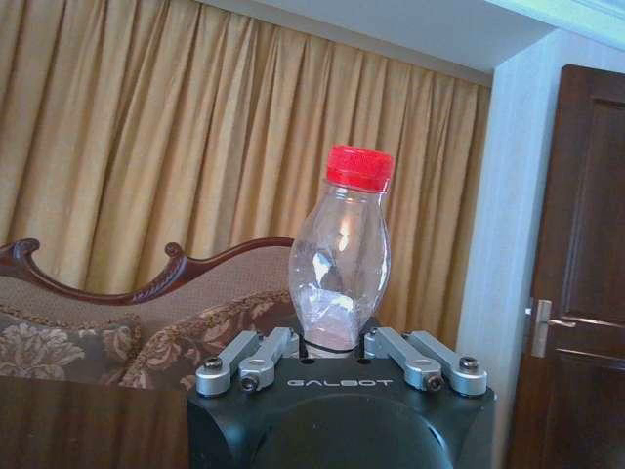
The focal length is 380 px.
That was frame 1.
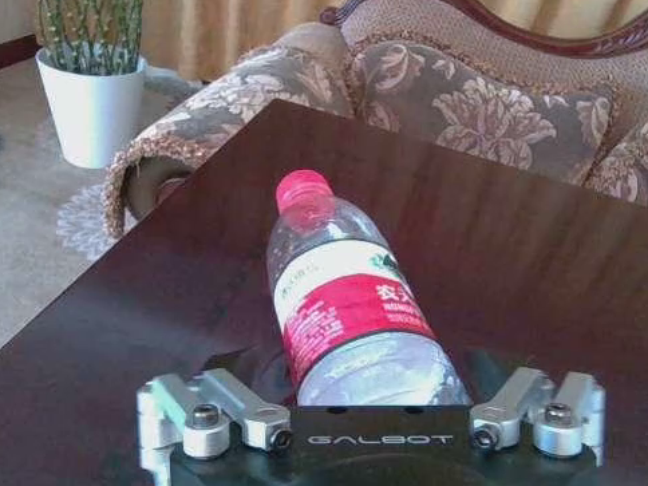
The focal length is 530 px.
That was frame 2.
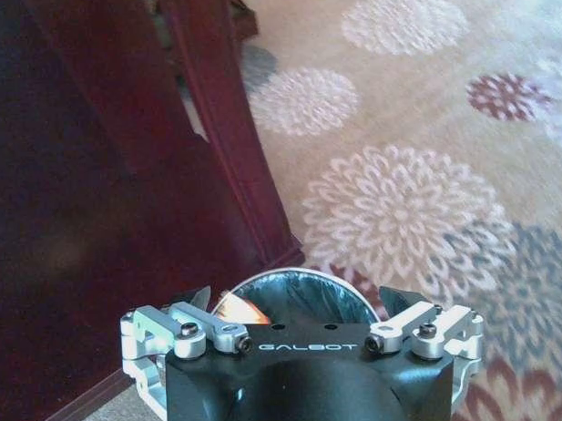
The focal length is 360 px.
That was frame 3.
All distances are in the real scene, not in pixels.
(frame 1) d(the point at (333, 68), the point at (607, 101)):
1.45 meters
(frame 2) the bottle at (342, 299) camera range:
0.21 meters
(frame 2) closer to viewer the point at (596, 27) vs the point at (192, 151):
the point at (192, 151)
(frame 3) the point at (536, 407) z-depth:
0.54 meters
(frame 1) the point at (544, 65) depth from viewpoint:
1.80 meters
